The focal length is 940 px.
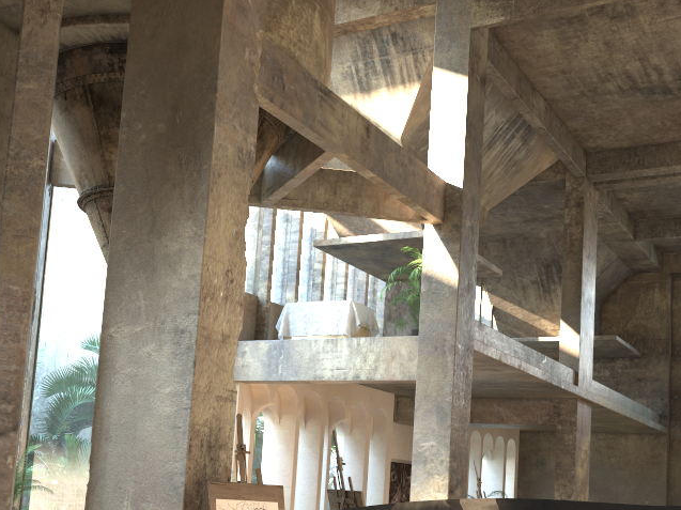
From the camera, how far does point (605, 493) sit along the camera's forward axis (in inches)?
1111

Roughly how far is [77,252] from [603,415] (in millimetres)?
39914

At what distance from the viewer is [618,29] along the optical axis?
1623 centimetres

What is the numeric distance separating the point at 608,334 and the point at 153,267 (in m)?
23.7

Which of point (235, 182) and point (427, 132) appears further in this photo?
point (427, 132)

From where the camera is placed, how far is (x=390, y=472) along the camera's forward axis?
21980 millimetres

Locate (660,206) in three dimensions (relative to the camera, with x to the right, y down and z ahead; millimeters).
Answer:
(8261, -1196, 24937)

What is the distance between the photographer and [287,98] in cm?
1089

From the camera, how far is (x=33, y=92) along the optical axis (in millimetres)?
8437

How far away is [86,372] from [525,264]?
34434mm

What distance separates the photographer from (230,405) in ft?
26.4

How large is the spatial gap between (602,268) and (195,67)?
21384 millimetres

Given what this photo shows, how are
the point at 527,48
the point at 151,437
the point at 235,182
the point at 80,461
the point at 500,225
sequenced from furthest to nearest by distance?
the point at 80,461 → the point at 500,225 → the point at 527,48 → the point at 235,182 → the point at 151,437

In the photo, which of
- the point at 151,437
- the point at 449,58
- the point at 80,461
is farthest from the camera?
the point at 80,461

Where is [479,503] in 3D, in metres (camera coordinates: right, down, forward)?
(0.24, 0.43, 1.61)

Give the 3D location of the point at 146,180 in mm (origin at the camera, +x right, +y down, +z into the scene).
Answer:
(-1712, -651, 8420)

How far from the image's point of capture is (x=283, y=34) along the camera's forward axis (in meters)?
11.2

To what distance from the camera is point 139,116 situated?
340 inches

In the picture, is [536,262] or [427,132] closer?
[427,132]

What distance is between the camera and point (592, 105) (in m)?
19.1

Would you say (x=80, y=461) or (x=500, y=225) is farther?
(x=80, y=461)

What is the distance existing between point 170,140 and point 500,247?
19.5 metres

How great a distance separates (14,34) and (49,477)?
42.6 m
